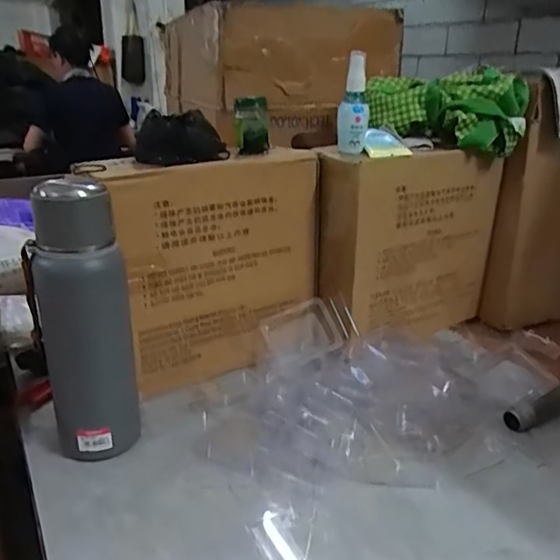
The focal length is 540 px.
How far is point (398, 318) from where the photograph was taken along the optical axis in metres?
0.774

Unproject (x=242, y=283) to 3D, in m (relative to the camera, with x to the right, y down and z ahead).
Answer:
(-0.049, 0.005, 0.697)

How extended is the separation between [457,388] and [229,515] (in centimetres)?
30.2

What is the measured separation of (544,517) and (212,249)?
0.440 meters

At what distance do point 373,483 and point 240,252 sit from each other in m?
0.312

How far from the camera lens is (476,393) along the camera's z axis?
2.057 ft

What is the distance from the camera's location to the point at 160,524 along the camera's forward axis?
1.580 ft

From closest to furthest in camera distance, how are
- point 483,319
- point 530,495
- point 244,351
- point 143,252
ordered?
1. point 530,495
2. point 143,252
3. point 244,351
4. point 483,319

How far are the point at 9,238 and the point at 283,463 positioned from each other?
1.571ft

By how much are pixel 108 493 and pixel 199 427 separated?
123 millimetres

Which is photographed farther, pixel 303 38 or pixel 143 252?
pixel 303 38

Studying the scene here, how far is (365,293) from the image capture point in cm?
72.7

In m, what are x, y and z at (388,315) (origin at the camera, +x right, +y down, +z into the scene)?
(0.154, 0.051, 0.760)

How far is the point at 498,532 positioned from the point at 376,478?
0.116 meters

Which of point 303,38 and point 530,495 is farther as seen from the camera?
point 303,38

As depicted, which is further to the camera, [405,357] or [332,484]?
[405,357]

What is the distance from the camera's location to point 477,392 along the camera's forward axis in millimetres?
628

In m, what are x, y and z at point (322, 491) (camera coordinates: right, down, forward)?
(0.041, 0.202, 0.513)

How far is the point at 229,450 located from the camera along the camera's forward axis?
565 millimetres

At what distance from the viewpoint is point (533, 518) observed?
0.490 meters

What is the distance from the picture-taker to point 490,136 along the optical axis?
28.65 inches

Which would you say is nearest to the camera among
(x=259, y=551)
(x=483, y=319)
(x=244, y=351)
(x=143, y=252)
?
(x=259, y=551)

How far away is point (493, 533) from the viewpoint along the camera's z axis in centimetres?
47.0
